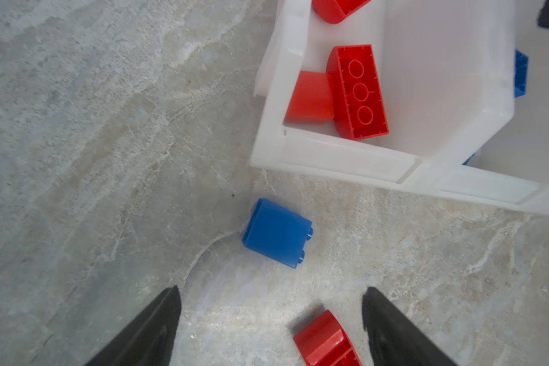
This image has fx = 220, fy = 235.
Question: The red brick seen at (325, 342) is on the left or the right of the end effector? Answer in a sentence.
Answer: For alignment with the red brick seen at (325, 342), the direction of travel is right.

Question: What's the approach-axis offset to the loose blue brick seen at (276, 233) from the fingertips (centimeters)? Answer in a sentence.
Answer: Only counting the approach direction, the loose blue brick seen at (276, 233) is forward of the fingertip plane by 4.9 cm.

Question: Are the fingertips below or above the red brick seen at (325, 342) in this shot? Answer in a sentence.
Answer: The fingertips appear above the red brick seen at (325, 342) in the shot.

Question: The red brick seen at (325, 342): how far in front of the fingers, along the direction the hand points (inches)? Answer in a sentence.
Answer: Counting only the direction the gripper points, the red brick seen at (325, 342) is ahead of the jaw tips by 0.8 in.

